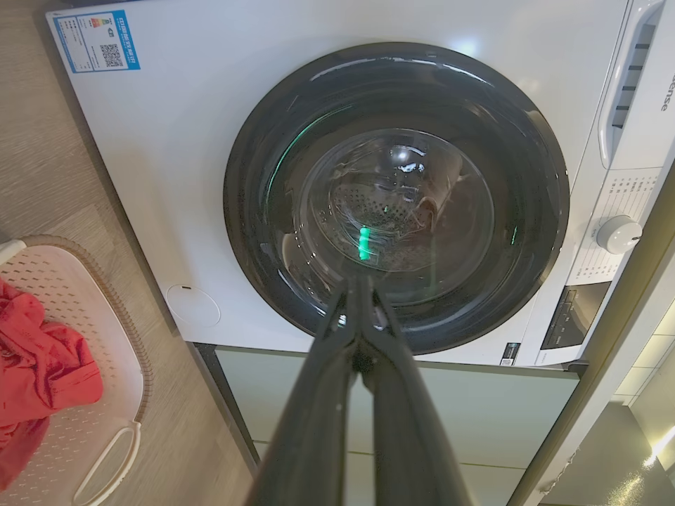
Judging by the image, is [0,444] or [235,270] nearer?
[0,444]

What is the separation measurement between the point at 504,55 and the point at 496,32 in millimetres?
25

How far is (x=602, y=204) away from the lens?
16.67 inches

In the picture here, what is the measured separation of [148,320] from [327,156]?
50.3 centimetres

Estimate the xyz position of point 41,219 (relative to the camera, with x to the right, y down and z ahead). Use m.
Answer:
(-0.403, -0.046, 0.490)

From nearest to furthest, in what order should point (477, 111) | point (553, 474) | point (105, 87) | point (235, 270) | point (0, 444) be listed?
point (477, 111) < point (0, 444) < point (105, 87) < point (235, 270) < point (553, 474)

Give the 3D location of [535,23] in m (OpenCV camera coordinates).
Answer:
(0.207, -0.241, 0.332)

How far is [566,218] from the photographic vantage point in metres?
0.416

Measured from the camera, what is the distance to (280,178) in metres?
0.482

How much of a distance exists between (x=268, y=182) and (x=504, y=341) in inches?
18.97

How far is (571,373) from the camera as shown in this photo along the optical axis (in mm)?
638

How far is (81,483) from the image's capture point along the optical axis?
1.360 feet

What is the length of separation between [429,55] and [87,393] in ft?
1.927

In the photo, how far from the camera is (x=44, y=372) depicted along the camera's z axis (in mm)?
427

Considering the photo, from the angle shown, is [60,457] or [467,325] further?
[467,325]

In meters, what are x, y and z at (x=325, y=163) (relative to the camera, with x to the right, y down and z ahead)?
(-0.016, -0.124, 0.479)

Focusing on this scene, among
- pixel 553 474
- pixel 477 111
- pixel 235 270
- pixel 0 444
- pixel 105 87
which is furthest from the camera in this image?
pixel 553 474

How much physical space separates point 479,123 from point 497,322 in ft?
1.051

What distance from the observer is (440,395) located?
73.7cm

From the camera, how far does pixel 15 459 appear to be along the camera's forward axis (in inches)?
16.48

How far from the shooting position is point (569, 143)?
390 mm

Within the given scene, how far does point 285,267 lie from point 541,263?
0.378 metres

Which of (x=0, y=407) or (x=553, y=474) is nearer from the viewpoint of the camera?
(x=0, y=407)
